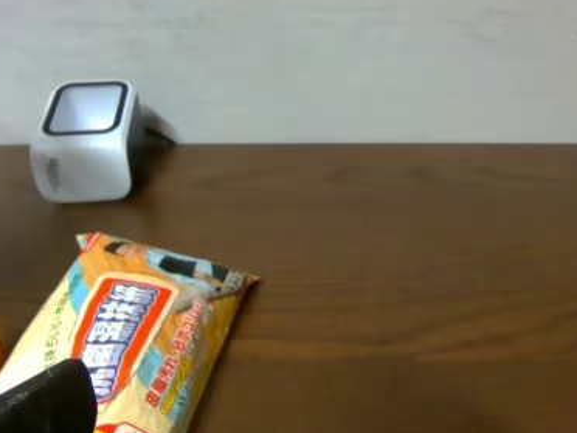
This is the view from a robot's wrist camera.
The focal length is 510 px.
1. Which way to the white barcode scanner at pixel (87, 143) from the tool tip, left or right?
left
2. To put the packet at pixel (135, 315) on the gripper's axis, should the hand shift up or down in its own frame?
down
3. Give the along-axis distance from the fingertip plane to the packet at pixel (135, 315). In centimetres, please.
15.3
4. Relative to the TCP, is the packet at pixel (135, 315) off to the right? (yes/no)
No.
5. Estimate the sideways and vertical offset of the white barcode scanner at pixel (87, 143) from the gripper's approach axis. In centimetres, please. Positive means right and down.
[-23.7, 5.6]
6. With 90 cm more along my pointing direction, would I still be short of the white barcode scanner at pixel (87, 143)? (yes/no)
No.
